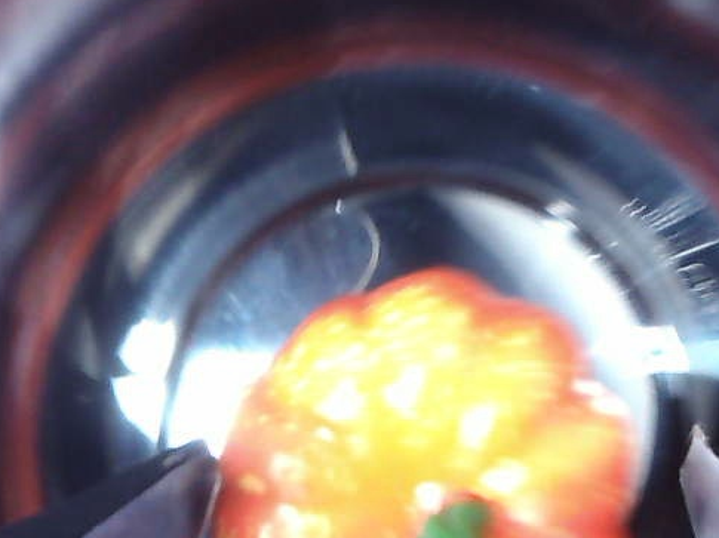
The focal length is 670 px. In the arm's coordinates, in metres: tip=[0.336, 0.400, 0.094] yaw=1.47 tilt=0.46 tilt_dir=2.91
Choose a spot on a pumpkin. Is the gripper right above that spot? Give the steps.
Pumpkin: pixel (426, 457)
Spot straight below the gripper: (451, 451)
Offset right in the picture ≈ -0.006 m
Offset up in the picture ≈ 0.002 m
Picture right, in the arm's axes = (cos(yaw), sin(yaw)) = (cos(1.47), sin(1.47)) = (0.101, 0.995)
Picture up, in the arm's axes = (-sin(yaw), cos(yaw)) = (-0.995, 0.101)
Move = offset right × picture right + offset up × picture up = -0.006 × (0.101, 0.995) + 0.002 × (-0.995, 0.101) = (-0.003, -0.006) m
Target = tip + move = (0.336, 0.400) + (-0.003, -0.006) = (0.333, 0.394) m
Length of the move = √((-0.003)² + (-0.006)²) = 0.007 m
Lined up (within 0.02 m)? 0.007 < 0.02, so yes
